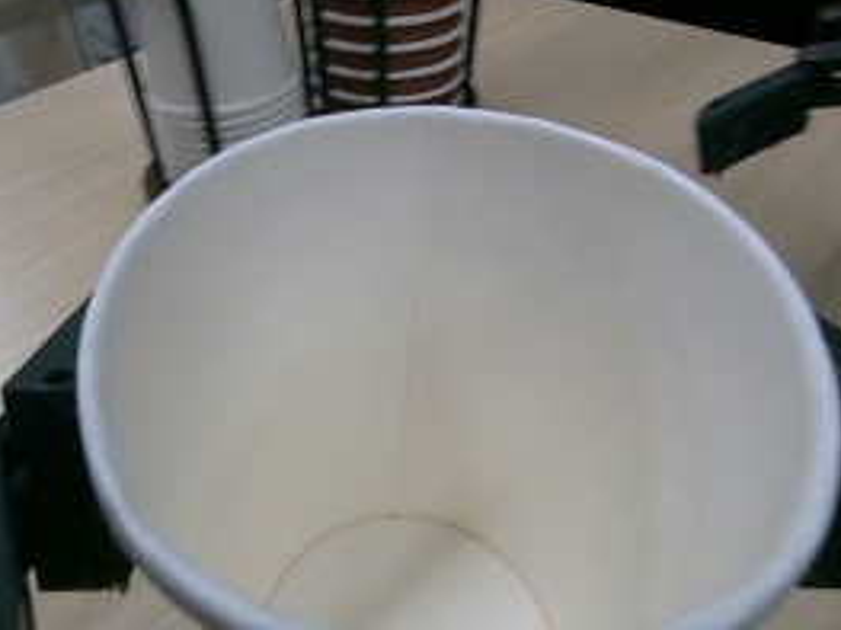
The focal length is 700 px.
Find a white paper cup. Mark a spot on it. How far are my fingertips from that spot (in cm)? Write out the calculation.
Where the fingertips would meet: at (426, 293), depth ≈ 11.4 cm
White paper cup: at (458, 388), depth ≈ 10.4 cm
Ahead = object depth - fingertip depth = 10.4 - 11.4 = -1.0 cm
Right of the fingertips ≈ 0.4 cm
Down from the fingertips ≈ 1.4 cm
Straight-line distance = sqrt(ahead^2 + right^2 + down^2) = sqrt((-1.0)^2 + 0.4^2 + 1.4^2) = 1.8 cm
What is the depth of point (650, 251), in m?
0.078
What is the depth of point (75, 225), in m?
0.348
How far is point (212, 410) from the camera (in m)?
0.086
